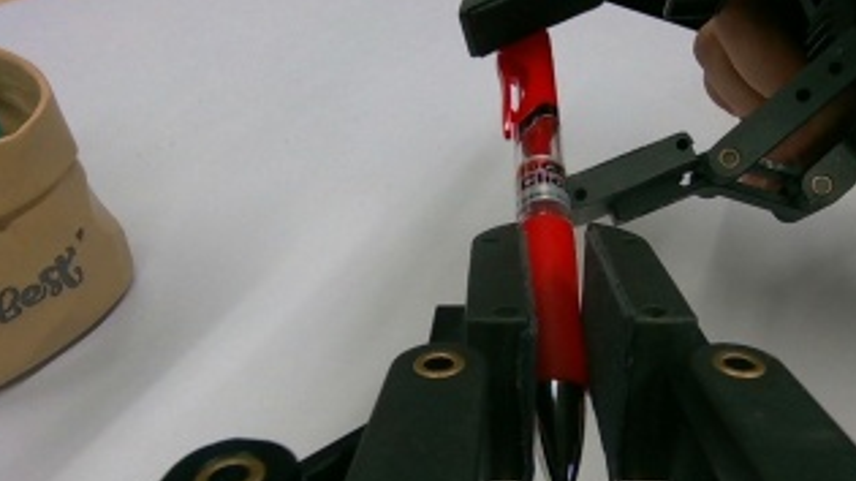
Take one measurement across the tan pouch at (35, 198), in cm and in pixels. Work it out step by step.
Physical size ≈ 9.0 cm
Edge pixels: (35, 69), (35, 365)
Size in pixels = 365 - 69 = 296 px
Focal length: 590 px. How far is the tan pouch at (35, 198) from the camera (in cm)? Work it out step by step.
Depth = focal length * physical size / size in pixels = 590 * 9.0 / 296 = 17.9 cm
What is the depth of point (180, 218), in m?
0.244
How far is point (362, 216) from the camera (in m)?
0.260
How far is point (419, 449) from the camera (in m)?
0.061
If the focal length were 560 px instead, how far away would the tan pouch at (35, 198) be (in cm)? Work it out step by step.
Depth = focal length * physical size / size in pixels = 560 * 9.0 / 296 = 17.0 cm
